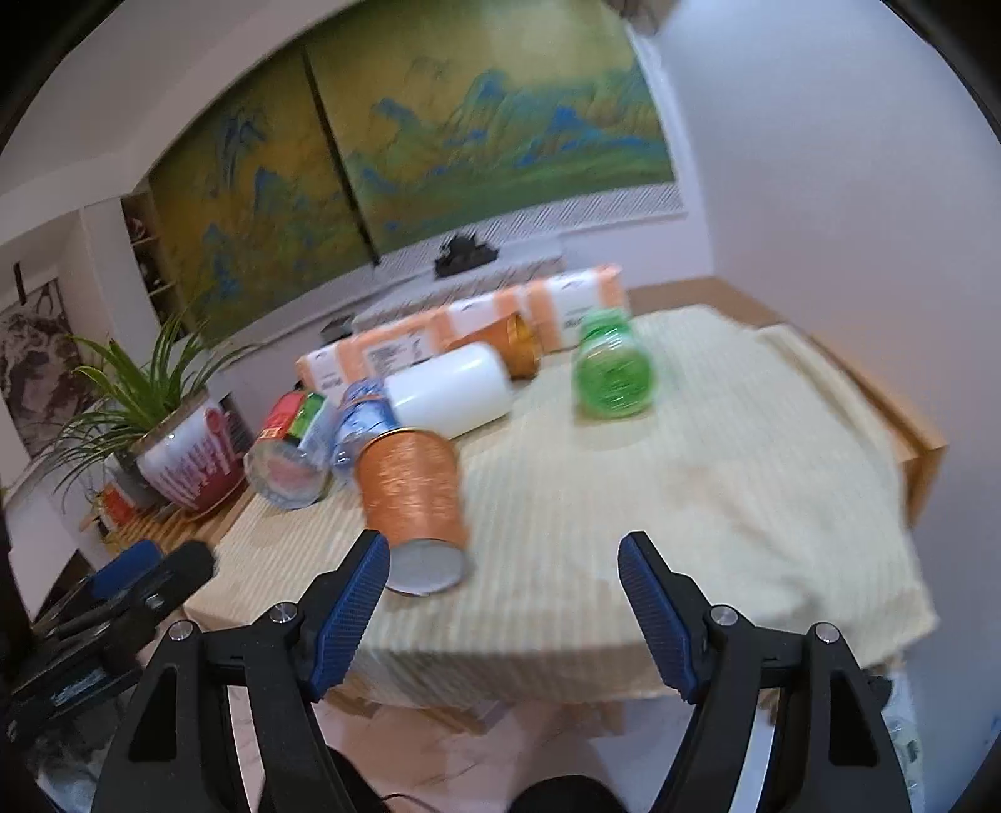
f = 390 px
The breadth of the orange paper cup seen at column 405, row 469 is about 5.4 cm.
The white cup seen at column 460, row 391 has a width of 9.8 cm.
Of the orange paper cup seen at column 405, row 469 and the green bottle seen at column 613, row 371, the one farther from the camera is the green bottle.
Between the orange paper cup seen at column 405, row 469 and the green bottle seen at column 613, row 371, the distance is 17.0 cm.
